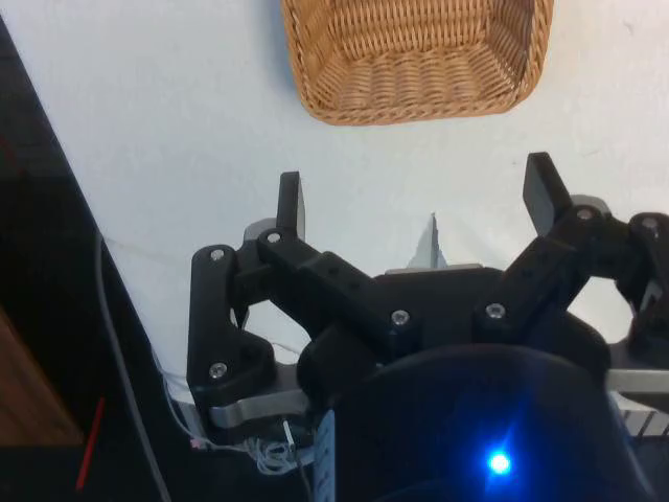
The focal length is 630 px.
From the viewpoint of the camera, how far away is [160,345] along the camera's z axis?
2.906 ft

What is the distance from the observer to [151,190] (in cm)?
68.5

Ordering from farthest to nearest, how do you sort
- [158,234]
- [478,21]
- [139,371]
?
1. [139,371]
2. [158,234]
3. [478,21]

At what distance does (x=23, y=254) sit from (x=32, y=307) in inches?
7.20

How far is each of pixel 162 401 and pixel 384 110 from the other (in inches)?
32.59

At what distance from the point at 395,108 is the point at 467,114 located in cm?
6.1

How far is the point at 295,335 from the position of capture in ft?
2.831

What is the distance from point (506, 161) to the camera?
0.655 meters

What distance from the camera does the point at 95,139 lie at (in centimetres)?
63.8

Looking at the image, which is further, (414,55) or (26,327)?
(26,327)

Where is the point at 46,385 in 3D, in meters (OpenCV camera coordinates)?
(-0.450, 0.191, 0.995)

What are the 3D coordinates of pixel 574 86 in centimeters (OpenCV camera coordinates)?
(22.0, -16.3, 59.4)

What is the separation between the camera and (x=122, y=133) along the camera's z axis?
632mm

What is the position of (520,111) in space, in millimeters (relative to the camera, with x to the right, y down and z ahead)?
(176, -145, 612)

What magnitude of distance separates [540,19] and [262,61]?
23.9cm

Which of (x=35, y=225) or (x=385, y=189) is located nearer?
(x=385, y=189)

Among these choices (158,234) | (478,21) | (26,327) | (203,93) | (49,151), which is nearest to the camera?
(478,21)

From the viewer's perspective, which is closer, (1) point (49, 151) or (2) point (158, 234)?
(2) point (158, 234)

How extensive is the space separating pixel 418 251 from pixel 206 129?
281mm

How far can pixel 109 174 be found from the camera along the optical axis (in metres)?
0.669

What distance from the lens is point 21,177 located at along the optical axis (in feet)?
5.632

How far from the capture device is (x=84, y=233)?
1.630 m

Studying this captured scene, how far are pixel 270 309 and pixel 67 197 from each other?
1.075m
